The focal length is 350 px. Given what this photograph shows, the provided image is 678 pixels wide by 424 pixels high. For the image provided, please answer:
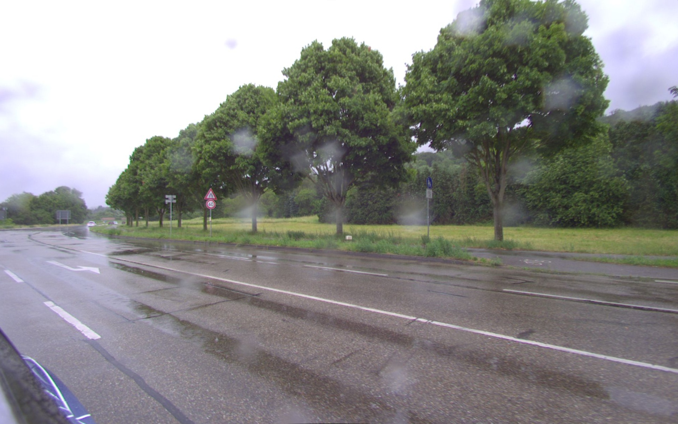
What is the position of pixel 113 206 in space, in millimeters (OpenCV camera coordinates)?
(-44301, -863, 70716)

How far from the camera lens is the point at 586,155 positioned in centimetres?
3635

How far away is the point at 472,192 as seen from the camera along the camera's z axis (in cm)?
4739

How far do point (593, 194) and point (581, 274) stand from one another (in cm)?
3219

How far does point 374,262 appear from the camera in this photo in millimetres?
13426

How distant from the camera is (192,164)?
31.9 meters

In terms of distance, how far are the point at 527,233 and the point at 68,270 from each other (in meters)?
33.4

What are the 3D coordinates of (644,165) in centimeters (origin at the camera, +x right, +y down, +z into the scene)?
(3103, -441, 3513)

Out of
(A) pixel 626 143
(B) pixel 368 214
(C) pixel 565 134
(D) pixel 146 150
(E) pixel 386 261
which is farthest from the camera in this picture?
(B) pixel 368 214

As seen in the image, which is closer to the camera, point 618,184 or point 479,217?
point 618,184

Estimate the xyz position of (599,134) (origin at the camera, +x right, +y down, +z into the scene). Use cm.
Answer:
(1066, -298, 1415)

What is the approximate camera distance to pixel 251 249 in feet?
60.8

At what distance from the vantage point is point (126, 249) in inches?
725

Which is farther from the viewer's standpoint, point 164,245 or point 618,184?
point 618,184

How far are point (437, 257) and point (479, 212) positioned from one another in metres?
35.8

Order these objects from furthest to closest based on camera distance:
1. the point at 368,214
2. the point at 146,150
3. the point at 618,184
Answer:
the point at 368,214, the point at 146,150, the point at 618,184

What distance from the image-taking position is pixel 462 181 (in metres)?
48.8

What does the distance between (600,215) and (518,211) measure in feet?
26.7

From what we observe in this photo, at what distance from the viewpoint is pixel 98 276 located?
9.17 m

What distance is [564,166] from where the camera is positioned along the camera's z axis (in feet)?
121

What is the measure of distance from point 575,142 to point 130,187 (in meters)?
51.8

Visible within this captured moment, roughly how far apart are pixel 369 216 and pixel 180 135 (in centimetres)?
3249

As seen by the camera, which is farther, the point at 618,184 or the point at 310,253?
the point at 618,184
